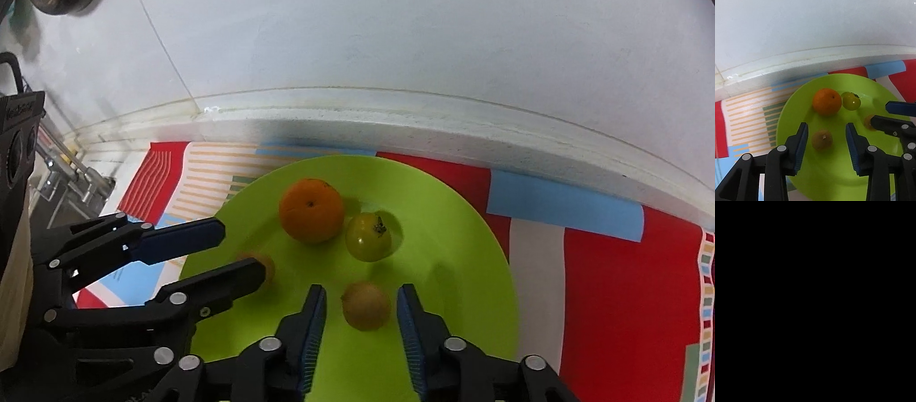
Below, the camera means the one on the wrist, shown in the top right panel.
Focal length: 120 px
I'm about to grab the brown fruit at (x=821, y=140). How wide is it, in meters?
0.027 m
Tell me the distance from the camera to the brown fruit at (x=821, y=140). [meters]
0.138 m
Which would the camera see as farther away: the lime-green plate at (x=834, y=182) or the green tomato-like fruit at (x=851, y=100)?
The green tomato-like fruit
